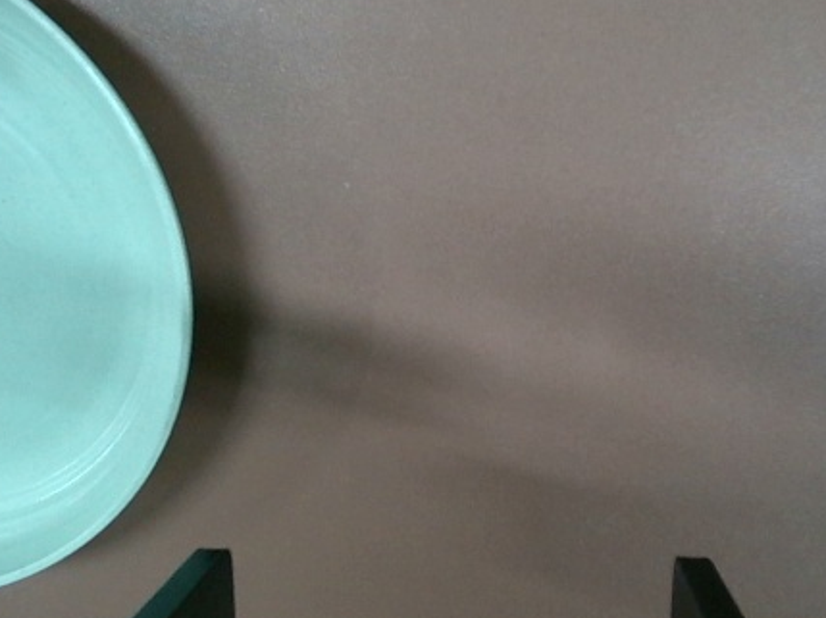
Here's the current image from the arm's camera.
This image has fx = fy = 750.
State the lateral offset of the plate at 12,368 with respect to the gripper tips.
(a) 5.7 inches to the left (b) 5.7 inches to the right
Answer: a
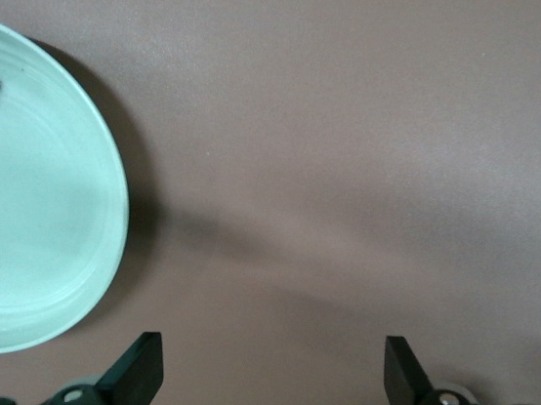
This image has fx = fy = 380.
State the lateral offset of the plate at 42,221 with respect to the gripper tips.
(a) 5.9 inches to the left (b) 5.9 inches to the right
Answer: a
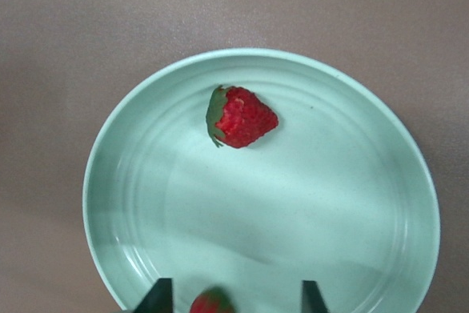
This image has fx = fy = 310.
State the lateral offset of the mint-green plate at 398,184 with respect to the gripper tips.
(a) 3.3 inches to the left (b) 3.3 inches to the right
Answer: b
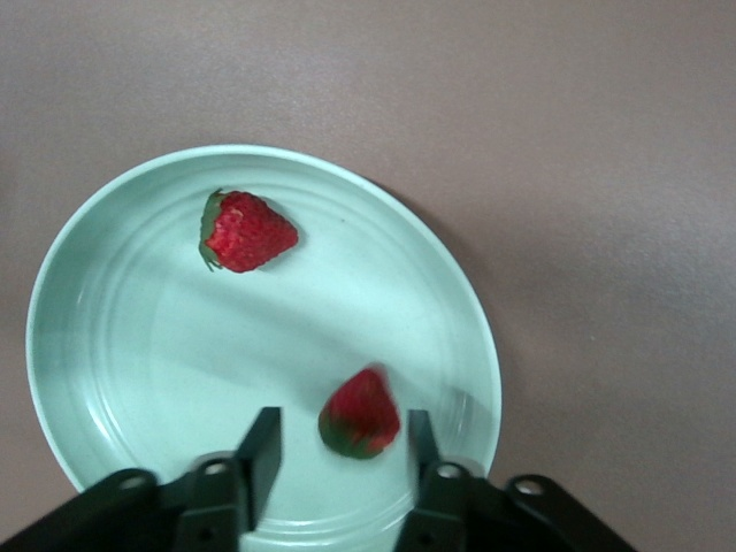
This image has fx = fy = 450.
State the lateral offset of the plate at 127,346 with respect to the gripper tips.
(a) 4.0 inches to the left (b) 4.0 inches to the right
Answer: a
